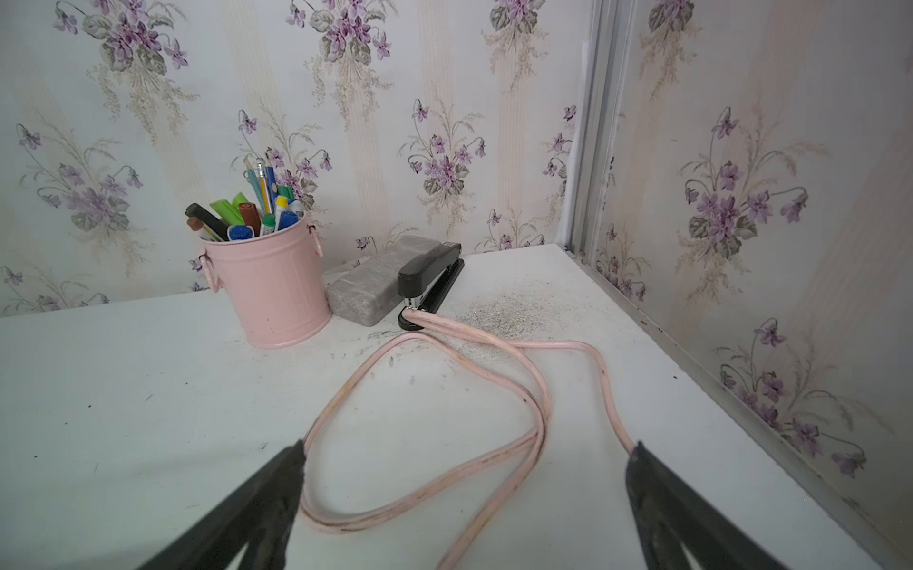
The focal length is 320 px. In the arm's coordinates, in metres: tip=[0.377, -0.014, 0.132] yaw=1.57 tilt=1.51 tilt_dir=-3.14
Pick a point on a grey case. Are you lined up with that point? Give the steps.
Grey case: at (367, 289)
Going straight down, the gripper lands: below the image
Error right in the image ≈ -0.111 m
Error up in the image ≈ 0.250 m
Image right, in the arm's axes = (cos(yaw), sin(yaw)) = (cos(1.57), sin(1.57)) = (0.001, 1.000)
Image up, in the arm's axes = (-sin(yaw), cos(yaw)) = (-1.000, 0.001)
Move = error right * image right + error up * image up = -0.111 * (0.001, 1.000) + 0.250 * (-1.000, 0.001) = (-0.250, -0.111) m
Goal = tip + move = (0.377, -0.014) + (-0.250, -0.111) = (0.127, -0.125) m
Length of the move = sqrt((-0.250)^2 + (-0.111)^2) = 0.274 m
Lined up (within 0.02 m)? 0.274 >= 0.02, so no
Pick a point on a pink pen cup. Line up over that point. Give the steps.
Pink pen cup: at (268, 291)
Going straight down, the gripper lands: below the image
Error right in the image ≈ -0.191 m
Error up in the image ≈ 0.205 m
Image right, in the arm's axes = (cos(yaw), sin(yaw)) = (cos(1.57), sin(1.57)) = (0.001, 1.000)
Image up, in the arm's axes = (-sin(yaw), cos(yaw)) = (-1.000, 0.001)
Move = error right * image right + error up * image up = -0.191 * (0.001, 1.000) + 0.205 * (-1.000, 0.001) = (-0.205, -0.191) m
Goal = tip + move = (0.377, -0.014) + (-0.205, -0.191) = (0.172, -0.205) m
Length of the move = sqrt((-0.205)^2 + (-0.191)^2) = 0.280 m
Already lined up (within 0.02 m)? 0.280 >= 0.02, so no
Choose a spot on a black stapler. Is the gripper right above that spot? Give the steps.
Black stapler: at (430, 271)
Going straight down, the gripper lands: below the image
Error right in the image ≈ -0.040 m
Error up in the image ≈ 0.256 m
Image right, in the arm's axes = (cos(yaw), sin(yaw)) = (cos(1.57), sin(1.57)) = (0.001, 1.000)
Image up, in the arm's axes = (-sin(yaw), cos(yaw)) = (-1.000, 0.001)
Move = error right * image right + error up * image up = -0.040 * (0.001, 1.000) + 0.256 * (-1.000, 0.001) = (-0.256, -0.040) m
Goal = tip + move = (0.377, -0.014) + (-0.256, -0.040) = (0.121, -0.054) m
Length of the move = sqrt((-0.256)^2 + (-0.040)^2) = 0.259 m
Lined up (within 0.02 m)? 0.259 >= 0.02, so no
